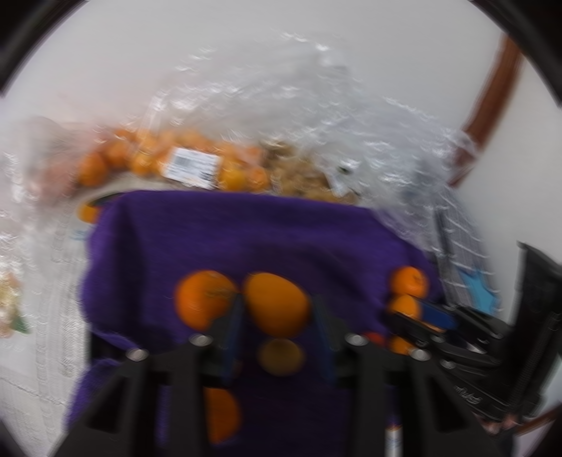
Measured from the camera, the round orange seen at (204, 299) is 11.9 cm away.
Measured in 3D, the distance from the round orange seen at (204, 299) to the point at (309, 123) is 24.0 cm.
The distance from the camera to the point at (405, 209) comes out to 25.7 cm.
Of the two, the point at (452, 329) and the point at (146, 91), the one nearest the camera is the point at (452, 329).
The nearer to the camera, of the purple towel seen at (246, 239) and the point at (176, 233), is the point at (176, 233).
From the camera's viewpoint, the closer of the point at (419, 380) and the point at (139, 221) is the point at (419, 380).
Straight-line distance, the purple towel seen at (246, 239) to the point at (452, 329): 21.3 cm.
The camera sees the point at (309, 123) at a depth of 24.3 cm.
